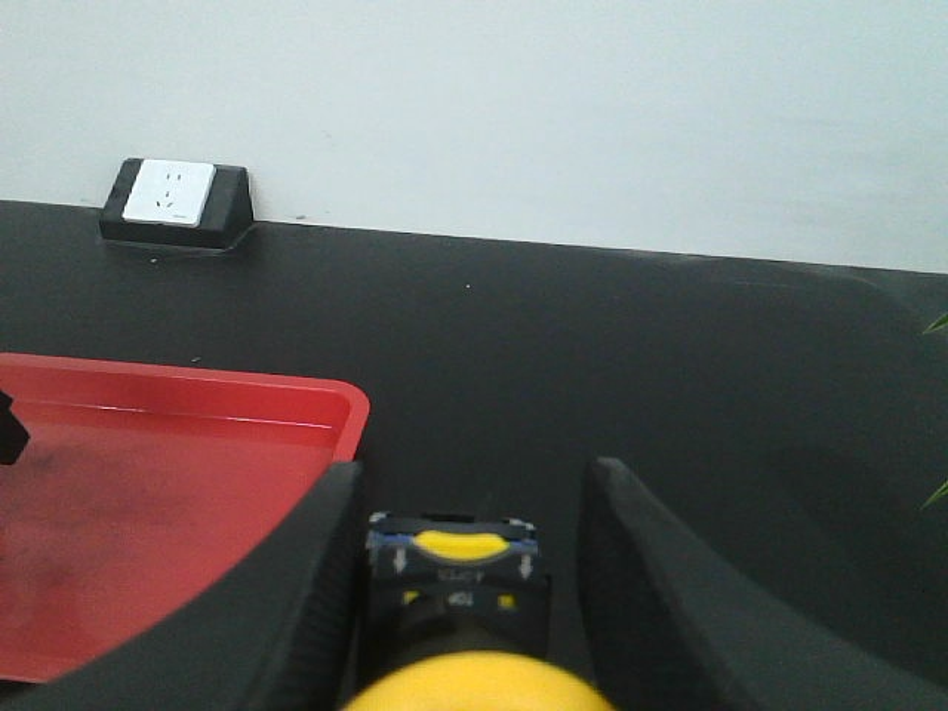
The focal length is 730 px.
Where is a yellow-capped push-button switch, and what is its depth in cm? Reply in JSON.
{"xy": [455, 547], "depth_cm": 10.6}
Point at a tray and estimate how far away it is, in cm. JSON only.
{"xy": [156, 473], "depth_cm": 52.4}
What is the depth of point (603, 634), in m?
0.104
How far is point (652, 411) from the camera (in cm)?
61.4
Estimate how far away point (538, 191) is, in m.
0.868
